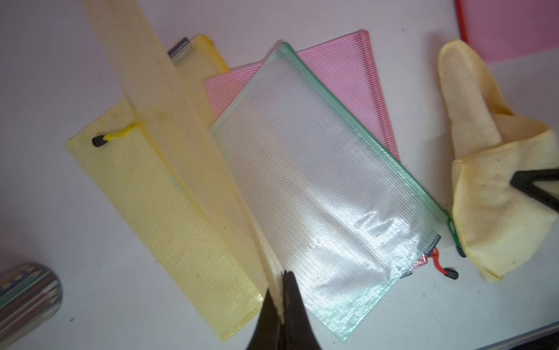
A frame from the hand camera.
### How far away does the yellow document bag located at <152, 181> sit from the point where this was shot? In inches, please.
10.7 inches

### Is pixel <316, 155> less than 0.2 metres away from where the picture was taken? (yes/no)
no

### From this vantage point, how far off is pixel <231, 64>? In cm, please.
26.5 centimetres

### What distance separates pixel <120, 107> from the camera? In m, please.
0.263 metres

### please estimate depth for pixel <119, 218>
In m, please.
0.272 metres

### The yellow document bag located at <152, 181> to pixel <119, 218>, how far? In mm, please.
69 millimetres

